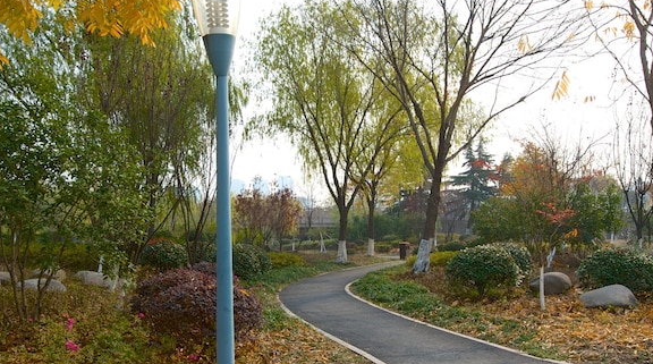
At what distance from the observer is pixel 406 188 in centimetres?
3242

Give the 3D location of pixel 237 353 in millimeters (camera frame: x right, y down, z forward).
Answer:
(-970, 1867, 6378)

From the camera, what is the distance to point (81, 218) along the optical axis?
277 inches

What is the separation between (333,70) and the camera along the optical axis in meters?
20.7

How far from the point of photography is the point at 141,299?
6534 millimetres

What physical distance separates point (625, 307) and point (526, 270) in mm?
2604

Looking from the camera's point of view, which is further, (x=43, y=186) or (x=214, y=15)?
(x=43, y=186)

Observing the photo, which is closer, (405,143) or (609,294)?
(609,294)

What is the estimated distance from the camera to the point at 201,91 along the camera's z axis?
44.0 ft

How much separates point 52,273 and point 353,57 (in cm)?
1446

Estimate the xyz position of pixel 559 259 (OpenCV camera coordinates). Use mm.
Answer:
(6597, 2171, 16283)

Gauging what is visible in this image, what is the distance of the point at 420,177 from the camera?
2592 centimetres

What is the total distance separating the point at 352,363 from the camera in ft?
22.4

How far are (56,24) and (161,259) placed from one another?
233 inches

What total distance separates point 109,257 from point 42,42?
20.0 feet

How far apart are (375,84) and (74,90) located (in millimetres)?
13140

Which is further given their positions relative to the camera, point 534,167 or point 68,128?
point 534,167

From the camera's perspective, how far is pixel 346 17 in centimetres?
1712

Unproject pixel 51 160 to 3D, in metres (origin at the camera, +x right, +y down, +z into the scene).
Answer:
(-3.17, -0.25, 6.70)

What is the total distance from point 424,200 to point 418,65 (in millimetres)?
16790

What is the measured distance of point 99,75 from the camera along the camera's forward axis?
10491mm

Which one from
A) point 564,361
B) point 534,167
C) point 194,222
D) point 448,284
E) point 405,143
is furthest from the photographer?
point 405,143

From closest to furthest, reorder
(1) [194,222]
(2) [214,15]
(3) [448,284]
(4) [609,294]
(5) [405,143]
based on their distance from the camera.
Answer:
(2) [214,15]
(4) [609,294]
(3) [448,284]
(1) [194,222]
(5) [405,143]
